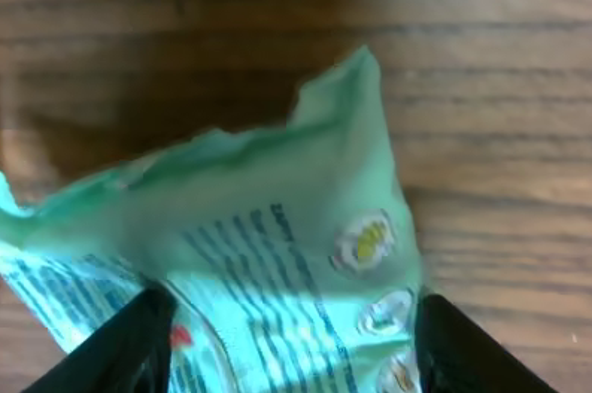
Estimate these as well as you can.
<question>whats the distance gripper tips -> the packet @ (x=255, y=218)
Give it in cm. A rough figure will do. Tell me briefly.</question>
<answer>From the fingertips, the distance to the packet @ (x=255, y=218) comes to 3cm.</answer>
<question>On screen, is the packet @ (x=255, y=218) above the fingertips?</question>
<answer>Yes.</answer>
